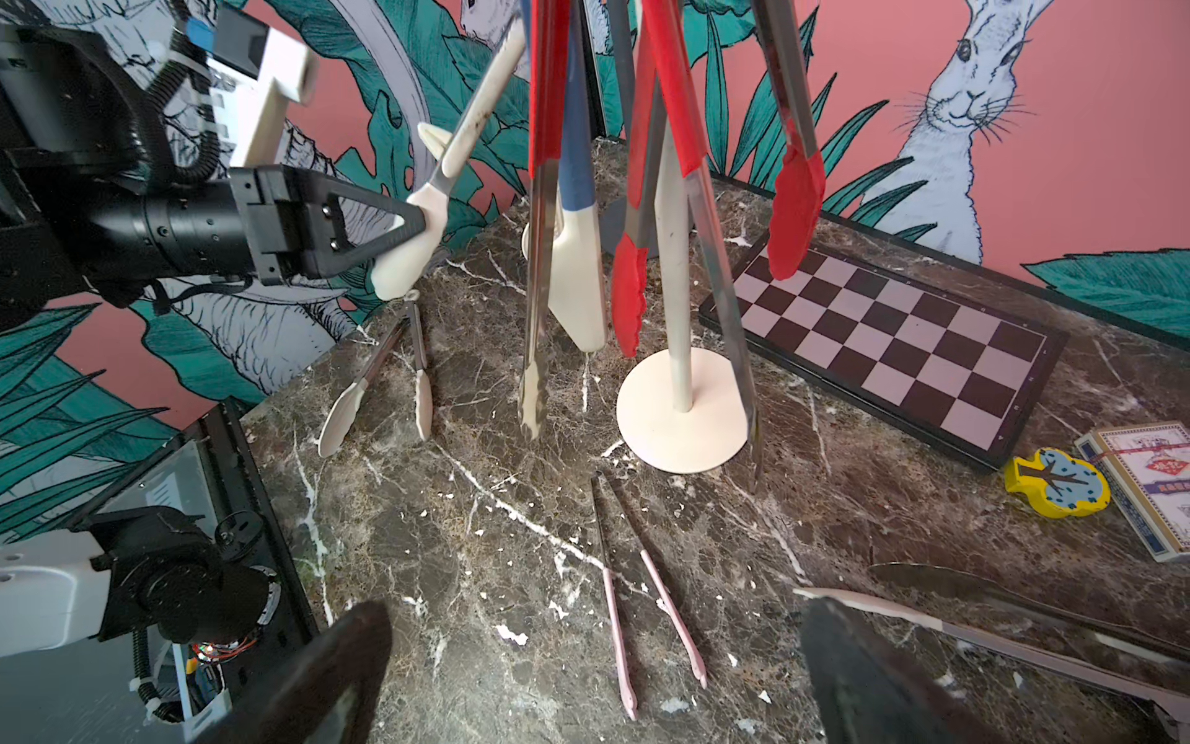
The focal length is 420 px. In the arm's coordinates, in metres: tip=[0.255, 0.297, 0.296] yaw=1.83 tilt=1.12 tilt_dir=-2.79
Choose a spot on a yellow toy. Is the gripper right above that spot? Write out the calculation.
Yellow toy: at (1063, 487)
Going straight down, the gripper lands at: (662, 689)
Error right in the image: about 0.319 m
Error up in the image: about 0.117 m
Image right, in the arm's axes = (cos(yaw), sin(yaw)) = (cos(1.83), sin(1.83)) = (-0.256, 0.967)
Image up, in the arm's axes = (-sin(yaw), cos(yaw)) = (-0.967, -0.256)
Move = error right * image right + error up * image up = 0.319 * (-0.256, 0.967) + 0.117 * (-0.967, -0.256) = (-0.195, 0.279) m
New position = tip + move = (0.255, 0.297) + (-0.195, 0.279) = (0.060, 0.576) m
Length of the move = sqrt((-0.195)^2 + 0.279^2) = 0.340 m
Lined up (within 0.02 m)? 0.340 >= 0.02, so no
